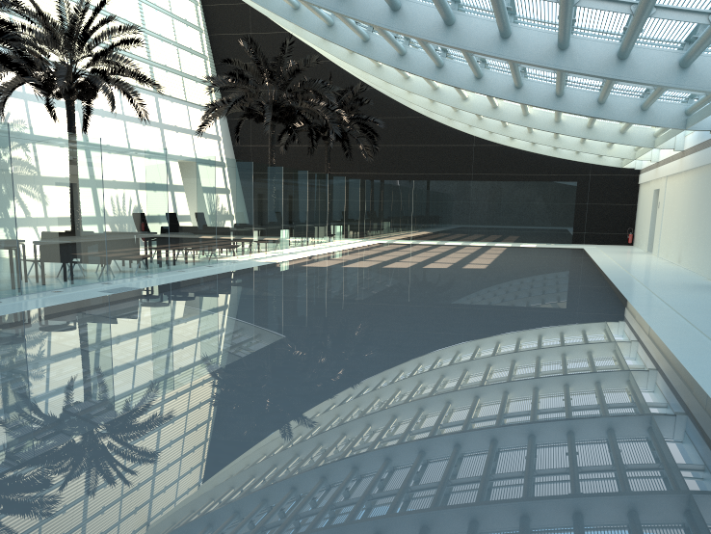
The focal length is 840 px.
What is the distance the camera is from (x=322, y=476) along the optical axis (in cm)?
476

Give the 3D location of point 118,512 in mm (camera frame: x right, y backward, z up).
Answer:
(-1205, -4098, -1230)

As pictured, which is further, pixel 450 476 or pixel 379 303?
pixel 379 303

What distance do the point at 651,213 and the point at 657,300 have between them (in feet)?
61.0

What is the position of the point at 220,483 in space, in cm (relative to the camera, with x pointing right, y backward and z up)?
(-76, -460, -121)

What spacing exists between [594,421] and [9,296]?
33.4 feet

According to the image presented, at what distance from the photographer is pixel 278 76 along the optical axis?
29.3 m

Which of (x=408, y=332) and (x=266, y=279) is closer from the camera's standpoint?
(x=408, y=332)

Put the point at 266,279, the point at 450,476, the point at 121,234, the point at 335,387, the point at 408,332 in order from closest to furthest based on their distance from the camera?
the point at 450,476
the point at 335,387
the point at 408,332
the point at 121,234
the point at 266,279

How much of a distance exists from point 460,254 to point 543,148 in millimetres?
11480

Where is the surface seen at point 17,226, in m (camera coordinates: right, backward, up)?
(-5.39, -13.62, 0.64)

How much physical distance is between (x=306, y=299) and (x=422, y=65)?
905 centimetres

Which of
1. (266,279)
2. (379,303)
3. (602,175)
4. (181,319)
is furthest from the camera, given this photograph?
(602,175)

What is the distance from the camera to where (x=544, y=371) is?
27.0 ft

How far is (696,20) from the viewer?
11576mm

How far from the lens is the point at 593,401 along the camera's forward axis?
6.94 m

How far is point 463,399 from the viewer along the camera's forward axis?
22.6ft

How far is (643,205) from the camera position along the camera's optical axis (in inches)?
1423

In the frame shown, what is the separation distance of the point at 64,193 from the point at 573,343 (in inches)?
368

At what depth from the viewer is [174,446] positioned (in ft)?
17.4

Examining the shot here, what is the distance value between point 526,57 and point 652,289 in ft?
17.3

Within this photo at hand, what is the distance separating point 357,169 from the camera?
4095 centimetres
